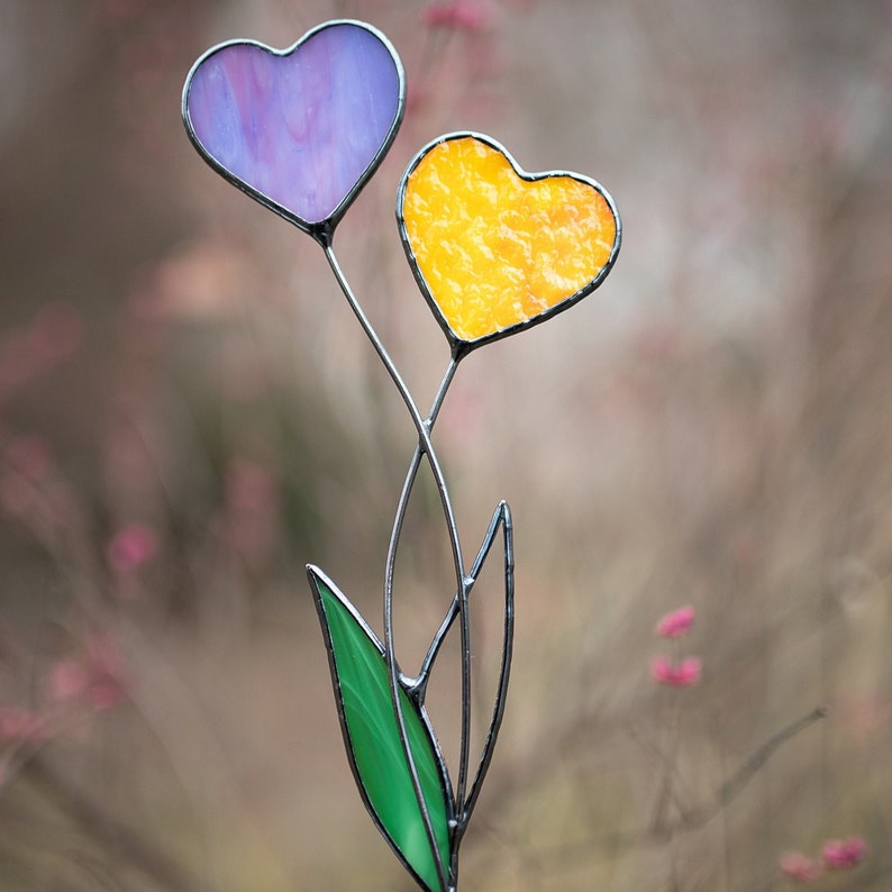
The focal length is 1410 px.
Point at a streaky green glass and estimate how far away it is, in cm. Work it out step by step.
Location: (383, 737)
Edges: (311, 566), (439, 890)
Span in the image = sqrt((439 - 311)^2 + (890 - 566)^2) = 348 px
Actual span ≈ 9.6 cm
Distance from the camera = focal length * actual span / span in the image = 1410 * 9.6 / 348 = 38.9 cm
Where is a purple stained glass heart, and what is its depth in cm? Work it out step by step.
Location: (298, 118)
Edges: (190, 136), (403, 100)
Span in the image = sqrt((403 - 190)^2 + (136 - 100)^2) = 216 px
Actual span ≈ 5.9 cm
Distance from the camera = focal length * actual span / span in the image = 1410 * 5.9 / 216 = 38.5 cm
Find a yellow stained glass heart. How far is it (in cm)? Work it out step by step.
Location: (500, 237)
Edges: (397, 201), (606, 273)
Span in the image = sqrt((606 - 397)^2 + (273 - 201)^2) = 221 px
Actual span ≈ 6.0 cm
Distance from the camera = focal length * actual span / span in the image = 1410 * 6.0 / 221 = 38.3 cm
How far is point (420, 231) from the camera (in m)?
0.384
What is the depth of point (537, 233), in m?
0.384
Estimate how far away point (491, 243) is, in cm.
38.5
